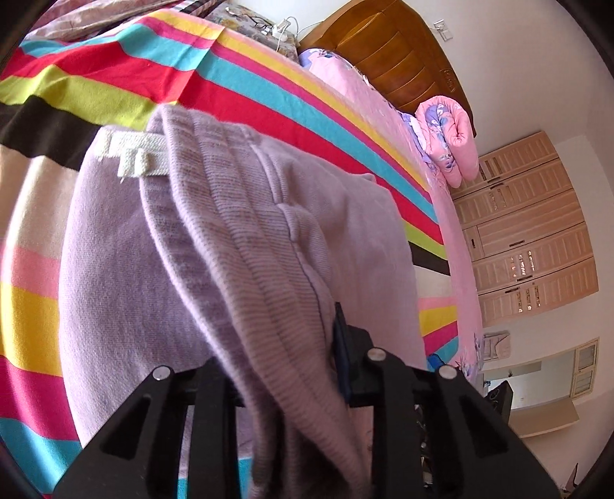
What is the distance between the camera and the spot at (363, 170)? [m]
I'd estimate 0.369 metres.
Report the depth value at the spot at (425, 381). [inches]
Looks like 2.7 inches.
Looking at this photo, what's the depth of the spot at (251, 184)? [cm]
The camera is 12.5 centimetres from the spot at (251, 184).
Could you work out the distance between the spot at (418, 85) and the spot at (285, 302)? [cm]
Around 175.7 centimetres, point to point.
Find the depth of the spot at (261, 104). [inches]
9.6 inches, roughly.
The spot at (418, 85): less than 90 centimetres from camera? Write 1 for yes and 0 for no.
0
